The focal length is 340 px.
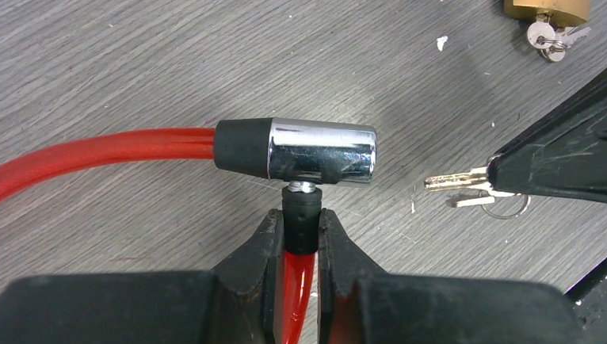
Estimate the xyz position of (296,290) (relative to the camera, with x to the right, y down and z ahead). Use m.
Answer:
(-0.003, 0.048, 0.139)

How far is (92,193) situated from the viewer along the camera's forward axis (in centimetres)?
17.6

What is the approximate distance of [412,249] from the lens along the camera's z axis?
0.21 m

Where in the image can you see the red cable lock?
(321,153)

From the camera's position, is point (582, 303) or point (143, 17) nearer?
point (143, 17)

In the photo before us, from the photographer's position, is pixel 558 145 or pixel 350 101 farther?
pixel 350 101

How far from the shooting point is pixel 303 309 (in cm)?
14.3

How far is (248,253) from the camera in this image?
0.09 meters

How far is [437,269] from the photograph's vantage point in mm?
214

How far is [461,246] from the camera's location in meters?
0.22

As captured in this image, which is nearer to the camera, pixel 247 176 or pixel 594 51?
pixel 247 176

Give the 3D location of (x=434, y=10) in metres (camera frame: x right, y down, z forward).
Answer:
(0.083, -0.102, 0.216)

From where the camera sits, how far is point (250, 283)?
2.78 inches

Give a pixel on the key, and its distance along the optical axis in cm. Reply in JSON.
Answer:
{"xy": [454, 180], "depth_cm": 14.1}

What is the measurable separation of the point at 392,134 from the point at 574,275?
0.17 metres

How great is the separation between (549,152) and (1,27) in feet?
0.82

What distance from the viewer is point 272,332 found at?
0.08 metres

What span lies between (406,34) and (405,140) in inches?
2.59

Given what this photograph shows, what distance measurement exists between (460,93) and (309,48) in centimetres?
10.1
